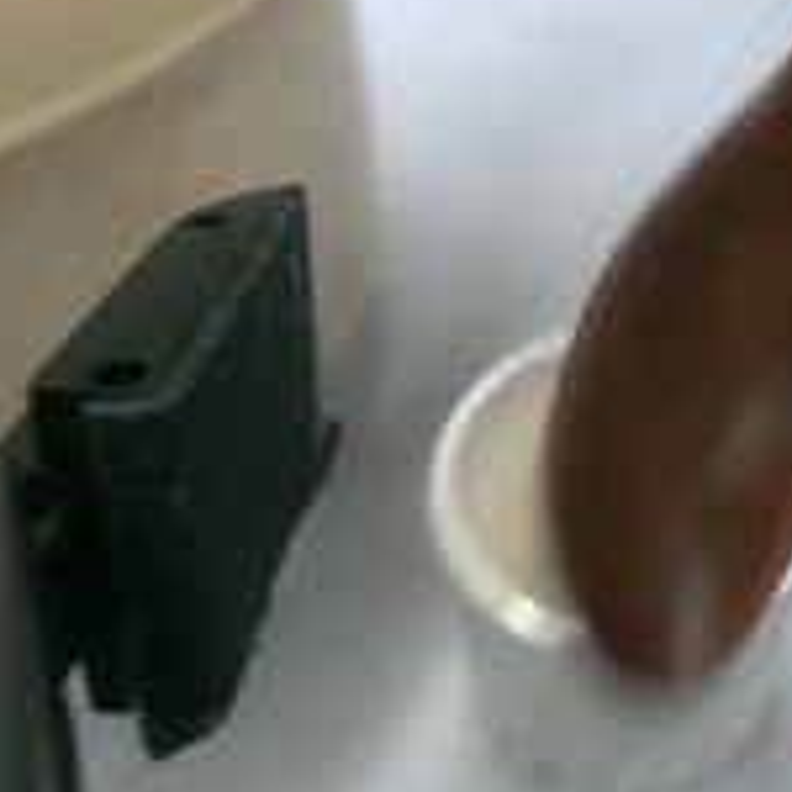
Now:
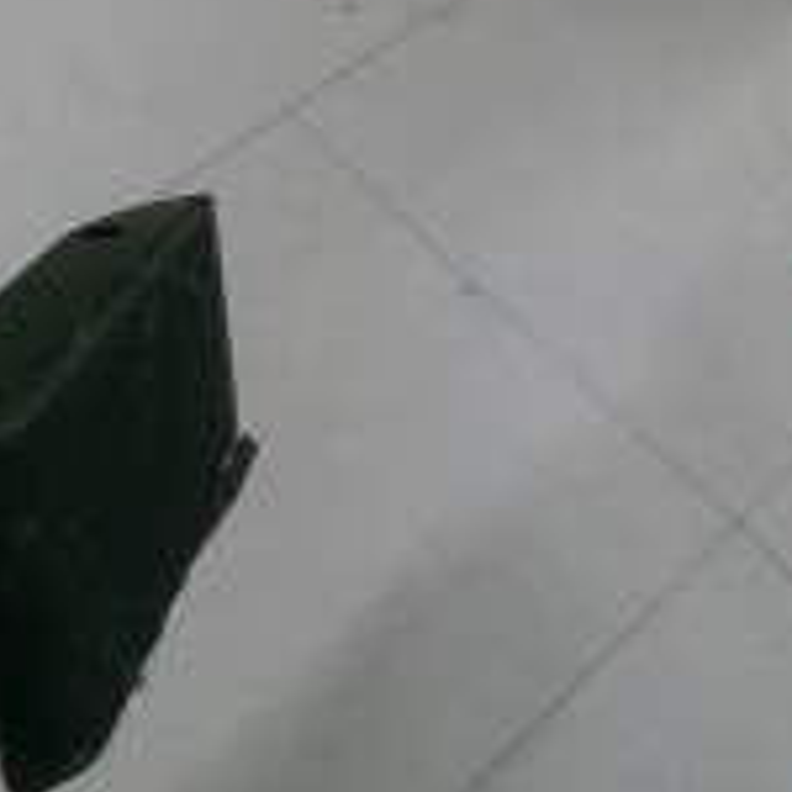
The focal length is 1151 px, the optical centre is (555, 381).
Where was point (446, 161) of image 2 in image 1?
out of view
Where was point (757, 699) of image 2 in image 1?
out of view
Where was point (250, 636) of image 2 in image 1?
out of view
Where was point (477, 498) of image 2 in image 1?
out of view
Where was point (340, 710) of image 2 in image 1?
out of view
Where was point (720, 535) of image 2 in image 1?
out of view
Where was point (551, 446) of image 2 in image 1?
out of view
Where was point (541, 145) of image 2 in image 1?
out of view
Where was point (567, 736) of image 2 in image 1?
out of view
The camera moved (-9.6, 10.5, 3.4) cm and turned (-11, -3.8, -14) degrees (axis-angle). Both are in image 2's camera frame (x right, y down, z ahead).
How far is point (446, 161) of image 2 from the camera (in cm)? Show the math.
Match in image 1: out of view, so can't triangulate
Depth ≈ 17.3 cm
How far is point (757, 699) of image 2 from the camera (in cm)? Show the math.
Match in image 1: out of view, so can't triangulate
Depth ≈ 13.8 cm
